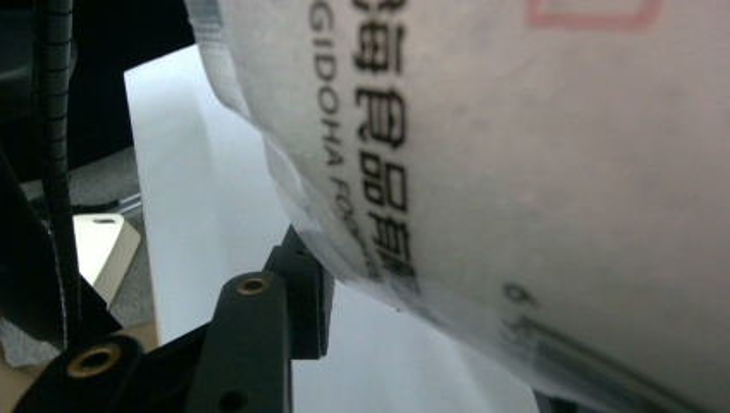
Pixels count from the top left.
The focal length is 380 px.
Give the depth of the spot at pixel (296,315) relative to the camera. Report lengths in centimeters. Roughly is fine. 8
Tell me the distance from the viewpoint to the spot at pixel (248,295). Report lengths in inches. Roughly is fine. 3
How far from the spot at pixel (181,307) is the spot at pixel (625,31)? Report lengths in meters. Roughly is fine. 0.19
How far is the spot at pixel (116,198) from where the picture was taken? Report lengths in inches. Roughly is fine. 45
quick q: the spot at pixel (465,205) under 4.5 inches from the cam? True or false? True
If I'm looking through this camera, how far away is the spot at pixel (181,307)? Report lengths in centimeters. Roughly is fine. 18
